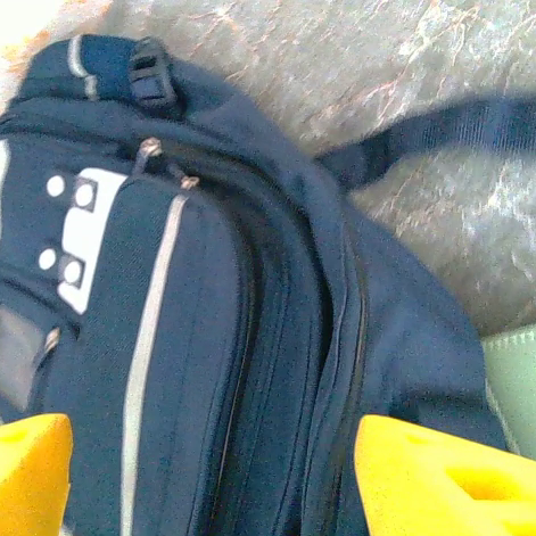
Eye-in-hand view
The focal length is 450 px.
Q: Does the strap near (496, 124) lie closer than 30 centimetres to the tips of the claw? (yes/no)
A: yes
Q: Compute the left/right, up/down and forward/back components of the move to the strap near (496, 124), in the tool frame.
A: right 11.6 centimetres, up 4.7 centimetres and forward 12.1 centimetres
